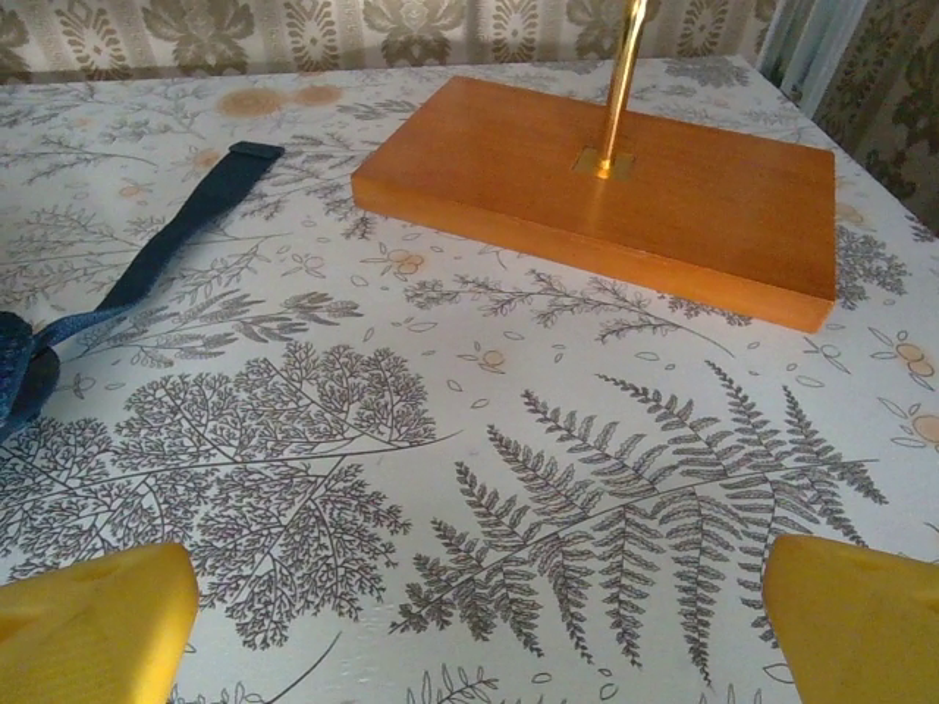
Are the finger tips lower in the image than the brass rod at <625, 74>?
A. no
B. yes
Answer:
B
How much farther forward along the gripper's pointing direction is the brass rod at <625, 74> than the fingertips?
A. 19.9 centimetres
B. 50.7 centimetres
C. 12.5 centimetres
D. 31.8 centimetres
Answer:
A
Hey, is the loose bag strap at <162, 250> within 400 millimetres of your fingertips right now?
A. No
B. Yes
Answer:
B
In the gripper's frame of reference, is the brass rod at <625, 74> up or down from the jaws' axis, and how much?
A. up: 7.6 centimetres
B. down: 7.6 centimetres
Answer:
A
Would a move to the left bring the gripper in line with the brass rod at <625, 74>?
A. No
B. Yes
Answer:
A
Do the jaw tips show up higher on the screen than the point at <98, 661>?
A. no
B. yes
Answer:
B
